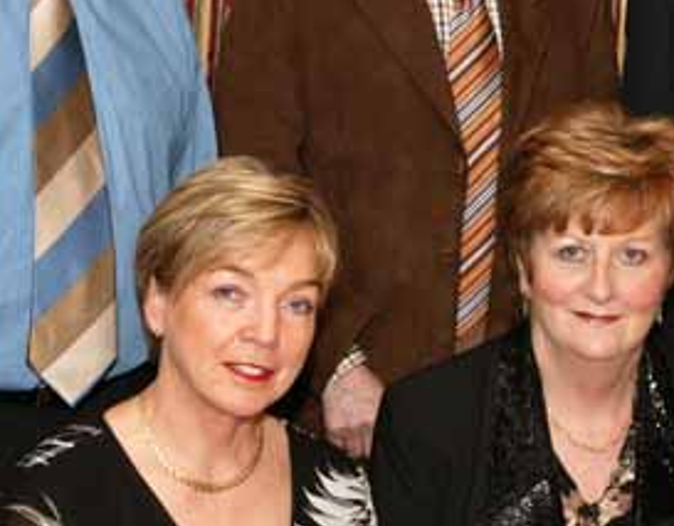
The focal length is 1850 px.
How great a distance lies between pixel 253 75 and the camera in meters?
3.01

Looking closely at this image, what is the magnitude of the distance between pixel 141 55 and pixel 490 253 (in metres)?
0.66

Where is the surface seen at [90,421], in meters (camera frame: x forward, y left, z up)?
(2.17, 0.28, -0.18)

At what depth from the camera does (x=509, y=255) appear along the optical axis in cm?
248

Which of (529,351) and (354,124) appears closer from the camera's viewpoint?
(529,351)

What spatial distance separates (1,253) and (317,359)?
64cm

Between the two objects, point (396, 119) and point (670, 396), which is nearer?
point (670, 396)

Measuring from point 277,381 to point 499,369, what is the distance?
43 cm

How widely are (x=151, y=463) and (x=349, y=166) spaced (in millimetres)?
995

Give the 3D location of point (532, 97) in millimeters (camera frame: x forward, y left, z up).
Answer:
(3026, -320, 272)

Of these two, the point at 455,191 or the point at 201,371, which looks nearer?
the point at 201,371

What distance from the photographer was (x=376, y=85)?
9.78 feet

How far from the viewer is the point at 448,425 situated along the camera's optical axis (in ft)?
7.97

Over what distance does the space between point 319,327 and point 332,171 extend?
10.0 inches

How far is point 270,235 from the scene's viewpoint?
2.12m

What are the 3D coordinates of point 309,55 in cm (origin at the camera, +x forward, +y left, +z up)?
(302, 4, 34)

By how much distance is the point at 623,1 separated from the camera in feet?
11.6

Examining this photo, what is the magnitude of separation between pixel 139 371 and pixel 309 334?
0.66 meters

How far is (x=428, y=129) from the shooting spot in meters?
2.97

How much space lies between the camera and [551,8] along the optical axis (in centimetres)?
309

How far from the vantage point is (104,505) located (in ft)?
6.79
